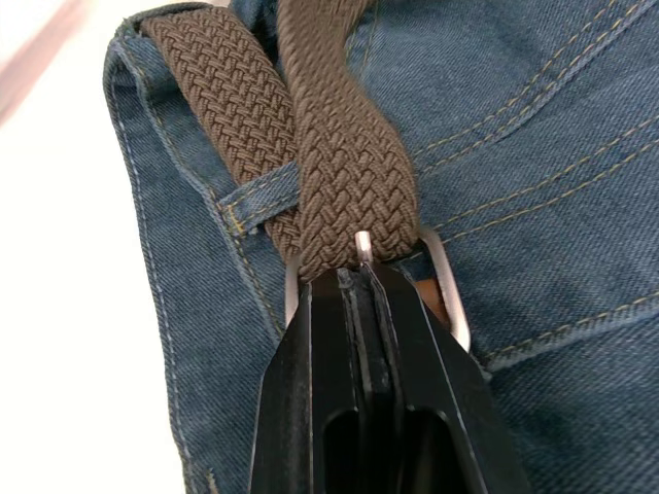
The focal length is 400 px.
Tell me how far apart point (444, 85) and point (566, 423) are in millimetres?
100

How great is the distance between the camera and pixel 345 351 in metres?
0.062

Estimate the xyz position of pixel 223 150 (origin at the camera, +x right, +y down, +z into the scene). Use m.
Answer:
(-0.031, -0.027, 0.116)

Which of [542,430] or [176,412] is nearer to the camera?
[542,430]

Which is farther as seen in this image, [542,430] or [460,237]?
[460,237]

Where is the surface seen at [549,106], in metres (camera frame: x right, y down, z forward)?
(0.063, -0.039, 0.115)

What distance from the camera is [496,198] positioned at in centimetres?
10.7

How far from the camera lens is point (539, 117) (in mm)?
115

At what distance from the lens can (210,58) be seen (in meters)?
0.124

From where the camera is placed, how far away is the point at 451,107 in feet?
0.409

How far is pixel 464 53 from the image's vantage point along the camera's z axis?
13.4 centimetres

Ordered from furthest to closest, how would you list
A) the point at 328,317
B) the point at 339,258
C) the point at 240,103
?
the point at 240,103, the point at 339,258, the point at 328,317

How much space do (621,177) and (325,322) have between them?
3.34 inches

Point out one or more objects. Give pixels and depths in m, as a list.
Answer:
- braided belt [346,164]: 0.094 m
- buckle [445,288]: 0.088 m

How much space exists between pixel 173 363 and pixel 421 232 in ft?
0.251

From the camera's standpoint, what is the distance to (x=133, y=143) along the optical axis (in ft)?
0.484

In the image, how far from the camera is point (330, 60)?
4.71 inches

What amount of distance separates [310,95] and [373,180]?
0.095ft
